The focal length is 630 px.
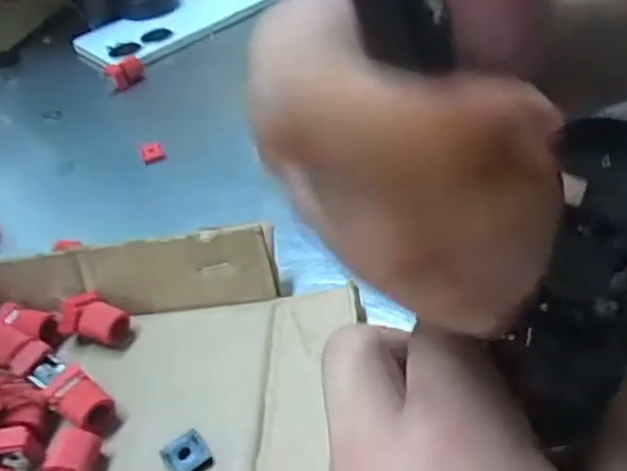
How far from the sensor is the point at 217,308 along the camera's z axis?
0.268 metres

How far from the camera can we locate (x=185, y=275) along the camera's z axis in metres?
0.267

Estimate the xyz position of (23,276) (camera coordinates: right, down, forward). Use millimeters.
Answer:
(-118, 16, 273)

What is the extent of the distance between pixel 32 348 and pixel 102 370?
0.087 feet

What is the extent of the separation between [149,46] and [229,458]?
33.9cm

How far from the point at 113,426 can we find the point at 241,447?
4.8cm

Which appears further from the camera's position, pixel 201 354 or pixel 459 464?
pixel 201 354

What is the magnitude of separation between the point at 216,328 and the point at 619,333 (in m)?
0.153

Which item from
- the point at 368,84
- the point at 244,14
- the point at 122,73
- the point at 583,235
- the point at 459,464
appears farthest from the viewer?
the point at 244,14

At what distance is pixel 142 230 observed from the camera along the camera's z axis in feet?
1.624

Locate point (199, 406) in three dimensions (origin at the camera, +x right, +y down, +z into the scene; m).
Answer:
(-0.041, 0.062, 0.240)

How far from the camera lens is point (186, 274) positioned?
10.52 inches

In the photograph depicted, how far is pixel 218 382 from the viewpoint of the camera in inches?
9.72

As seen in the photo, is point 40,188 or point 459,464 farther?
point 40,188

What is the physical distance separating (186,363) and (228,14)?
32.6 centimetres

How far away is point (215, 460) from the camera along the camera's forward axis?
219mm

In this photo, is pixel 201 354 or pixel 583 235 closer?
pixel 583 235

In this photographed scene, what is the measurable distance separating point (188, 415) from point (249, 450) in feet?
0.100

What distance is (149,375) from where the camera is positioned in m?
0.253

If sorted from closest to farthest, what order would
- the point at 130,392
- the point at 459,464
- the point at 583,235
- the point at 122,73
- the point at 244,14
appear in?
the point at 459,464, the point at 583,235, the point at 130,392, the point at 122,73, the point at 244,14

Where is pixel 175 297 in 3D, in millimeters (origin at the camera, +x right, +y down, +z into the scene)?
(-56, 25, 270)

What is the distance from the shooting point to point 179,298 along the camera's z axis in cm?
27.0

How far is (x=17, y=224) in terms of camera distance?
46.6 centimetres
